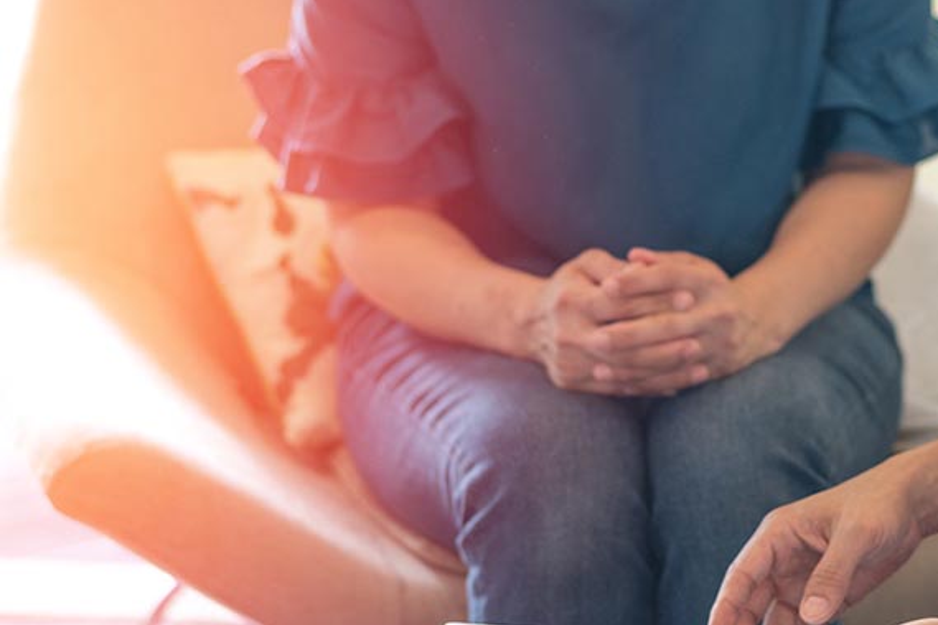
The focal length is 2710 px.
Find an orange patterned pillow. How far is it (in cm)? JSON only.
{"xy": [269, 279], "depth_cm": 170.6}
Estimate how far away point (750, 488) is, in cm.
145.7
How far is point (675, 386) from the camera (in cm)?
151.1
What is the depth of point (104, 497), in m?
1.458
